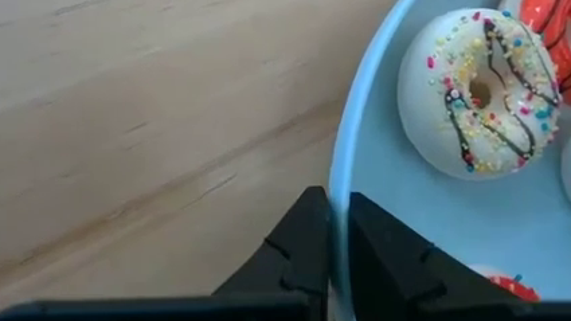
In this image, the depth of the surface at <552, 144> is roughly 14.1 cm.
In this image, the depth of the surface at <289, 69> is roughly 12.1 cm.
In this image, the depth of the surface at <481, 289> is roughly 6.2 cm.
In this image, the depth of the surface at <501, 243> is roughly 13.2 cm.
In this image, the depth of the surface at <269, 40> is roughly 12.0 cm.
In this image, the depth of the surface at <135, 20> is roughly 10.8 cm.
